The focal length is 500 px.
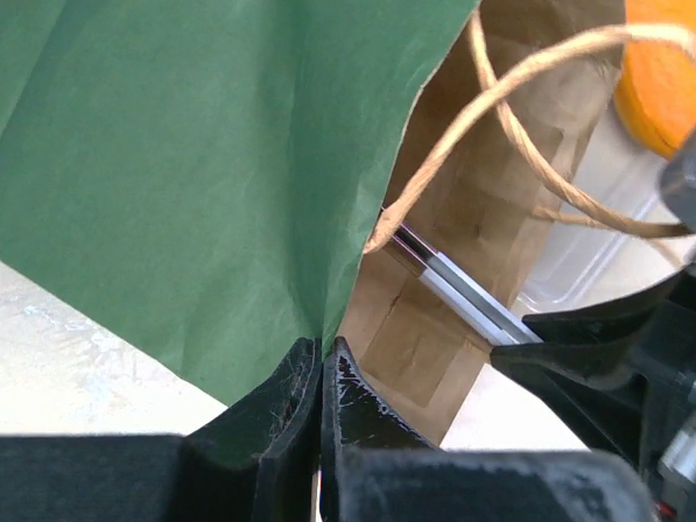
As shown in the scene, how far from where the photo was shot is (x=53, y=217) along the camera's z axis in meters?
0.24

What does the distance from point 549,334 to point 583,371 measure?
4.5 cm

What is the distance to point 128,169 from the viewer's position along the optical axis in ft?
0.77

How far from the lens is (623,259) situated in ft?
1.15

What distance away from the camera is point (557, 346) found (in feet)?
0.63

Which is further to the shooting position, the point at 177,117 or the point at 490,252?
the point at 490,252

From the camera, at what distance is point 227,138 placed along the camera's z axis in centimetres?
21.8

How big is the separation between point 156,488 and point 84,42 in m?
0.27

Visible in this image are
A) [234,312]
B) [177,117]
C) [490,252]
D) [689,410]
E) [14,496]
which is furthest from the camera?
[490,252]

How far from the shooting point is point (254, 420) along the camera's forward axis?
0.274ft

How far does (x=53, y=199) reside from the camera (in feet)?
0.81

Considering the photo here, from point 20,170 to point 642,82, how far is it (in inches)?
14.25

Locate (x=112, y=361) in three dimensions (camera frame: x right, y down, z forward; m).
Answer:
(-0.161, 0.069, 0.341)

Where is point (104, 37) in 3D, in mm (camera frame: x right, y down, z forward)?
(-117, -107, 239)

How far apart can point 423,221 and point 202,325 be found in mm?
132

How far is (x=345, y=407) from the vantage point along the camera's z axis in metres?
0.09

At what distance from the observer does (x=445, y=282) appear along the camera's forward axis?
234 mm

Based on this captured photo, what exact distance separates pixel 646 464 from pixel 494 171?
0.15 m

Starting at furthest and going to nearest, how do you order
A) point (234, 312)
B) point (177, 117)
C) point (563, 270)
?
point (563, 270), point (177, 117), point (234, 312)

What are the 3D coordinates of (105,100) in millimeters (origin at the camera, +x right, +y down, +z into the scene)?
(-116, -76, 238)

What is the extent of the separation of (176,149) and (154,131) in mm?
15

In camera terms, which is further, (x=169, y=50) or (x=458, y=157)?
(x=458, y=157)
